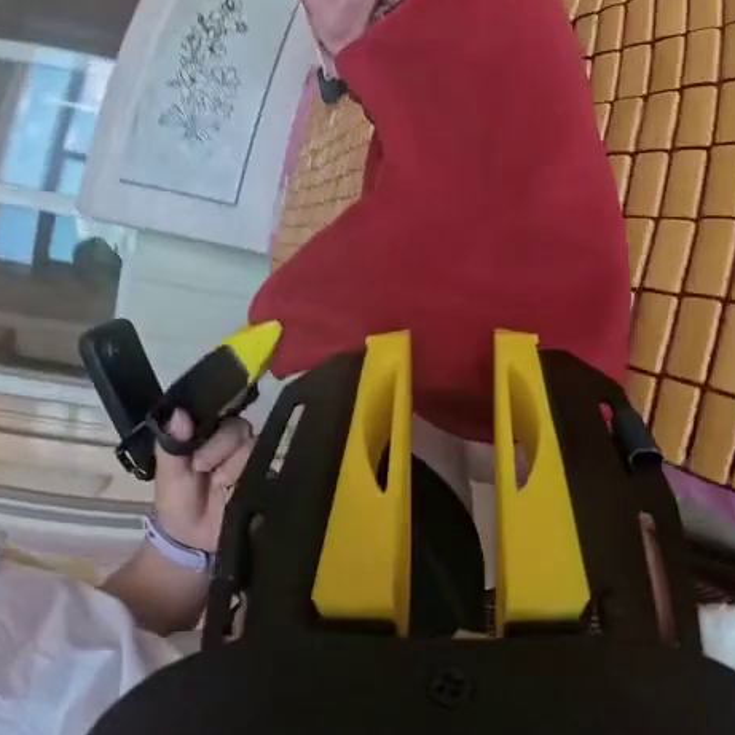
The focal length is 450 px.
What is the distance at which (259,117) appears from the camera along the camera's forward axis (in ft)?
3.377

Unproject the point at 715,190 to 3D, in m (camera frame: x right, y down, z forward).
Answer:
(0.155, -0.080, 0.151)

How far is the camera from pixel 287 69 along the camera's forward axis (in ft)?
3.286

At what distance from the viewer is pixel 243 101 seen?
39.62 inches

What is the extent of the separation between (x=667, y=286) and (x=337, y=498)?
0.607 feet

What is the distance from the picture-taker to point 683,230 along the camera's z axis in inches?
6.57

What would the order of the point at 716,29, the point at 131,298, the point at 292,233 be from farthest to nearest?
1. the point at 131,298
2. the point at 292,233
3. the point at 716,29

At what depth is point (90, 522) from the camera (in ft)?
4.412

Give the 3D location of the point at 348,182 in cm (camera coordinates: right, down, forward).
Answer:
(-3.4, -26.1, 60.5)

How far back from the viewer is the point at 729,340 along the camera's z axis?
0.480ft

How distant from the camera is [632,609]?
52 mm

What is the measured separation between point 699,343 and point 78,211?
50.69 inches

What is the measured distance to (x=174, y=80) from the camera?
37.32 inches

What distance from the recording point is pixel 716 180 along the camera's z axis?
0.491ft

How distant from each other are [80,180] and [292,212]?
2.033ft

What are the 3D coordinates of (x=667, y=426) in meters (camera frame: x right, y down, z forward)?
(0.136, 0.030, 0.174)

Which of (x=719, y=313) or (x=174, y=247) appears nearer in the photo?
(x=719, y=313)

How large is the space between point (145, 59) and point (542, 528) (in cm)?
130.9

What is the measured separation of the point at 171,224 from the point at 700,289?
3.828 feet

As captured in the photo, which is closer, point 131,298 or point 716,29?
point 716,29

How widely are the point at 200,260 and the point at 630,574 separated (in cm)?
126.4

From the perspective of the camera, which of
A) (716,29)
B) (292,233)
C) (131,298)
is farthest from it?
(131,298)
